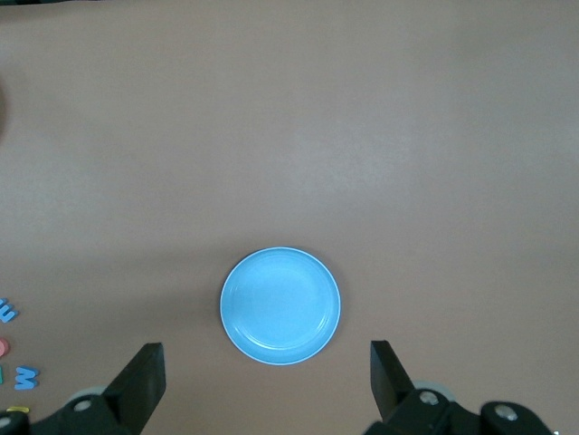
Q1. What's the length of the vector from pixel [88, 198] to pixel [123, 260]? In mm, please. Digits only.
A1. 118

Q2. What's the camera depth reading for pixel [565, 103]? In mm, please. Digits only.
A2. 591

Q3. Can you tell how far pixel [123, 260] is from the camera? In mm, please. Digits only.
A3. 588

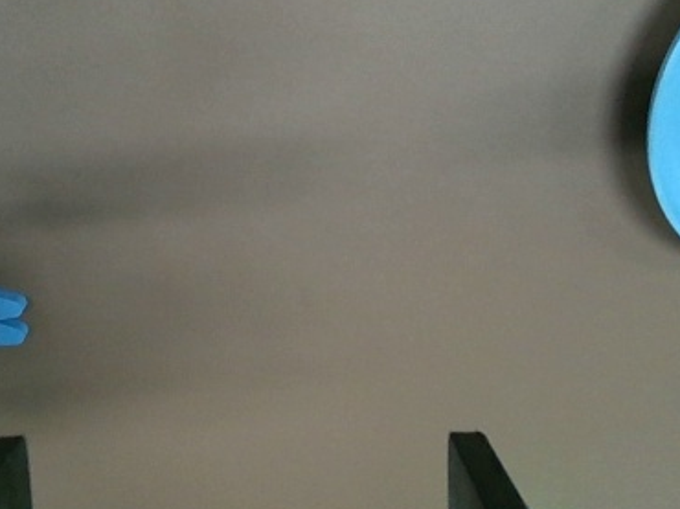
Q4. What's the length of the vector from pixel [4, 247] to pixel [362, 248]? In mm, please. Digits only.
A4. 194

Q5. What's the camera depth reading for pixel [386, 107]? In mm, please. Digits only.
A5. 349

Q6. Can you tell how far pixel [234, 147] is from the camera? In mm, please. Digits only.
A6. 353

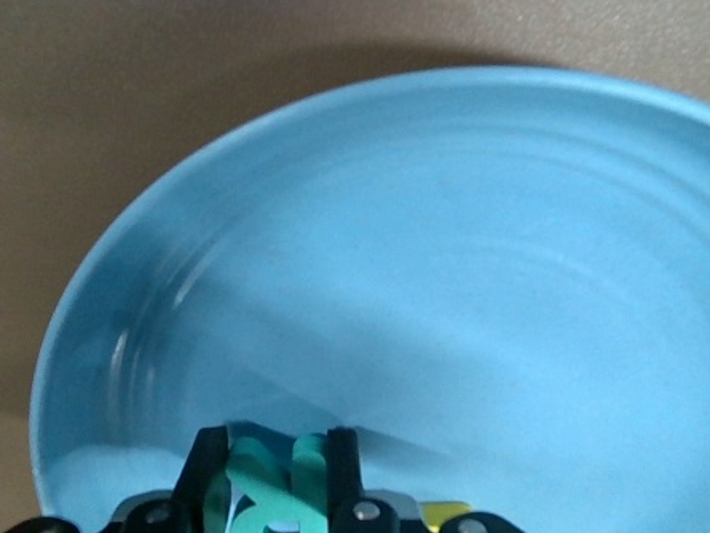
Q7. What's the length of the vector from pixel [670, 473] to pixel [441, 147]? In mm, please. Digits only.
A7. 102

Q8. What's the camera depth reading for pixel [670, 473]? In mm, please. Digits only.
A8. 158

Q9. Can you tell how far pixel [522, 396] is from the camera? In mm, please. Digits only.
A9. 151

